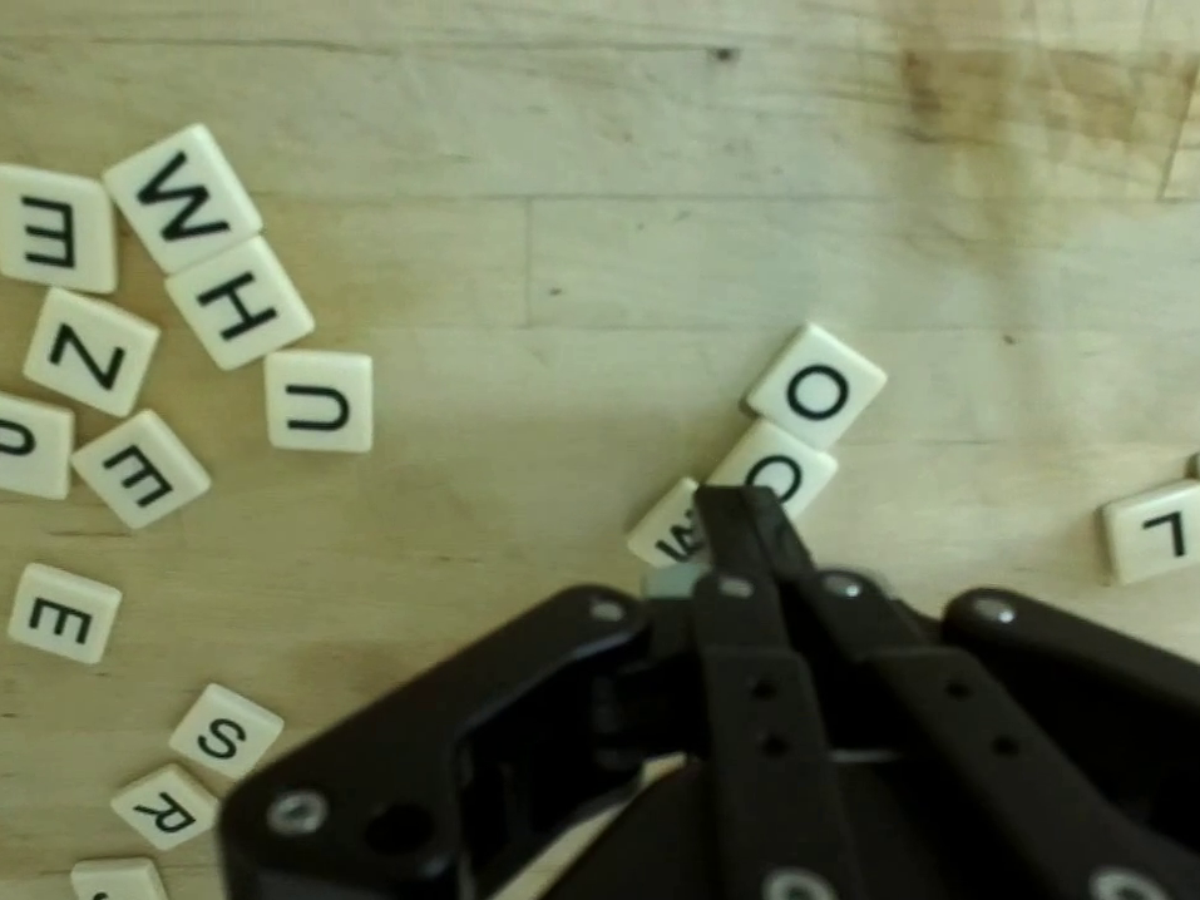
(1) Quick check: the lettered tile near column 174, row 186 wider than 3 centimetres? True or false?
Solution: False.
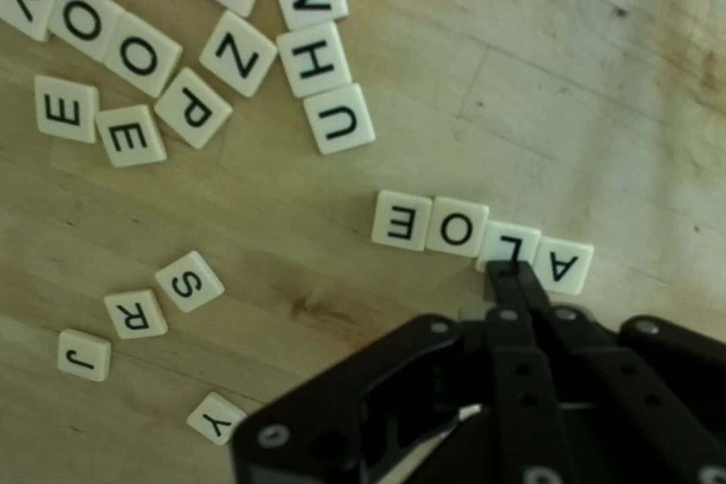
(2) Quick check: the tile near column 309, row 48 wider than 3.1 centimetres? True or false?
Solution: False.
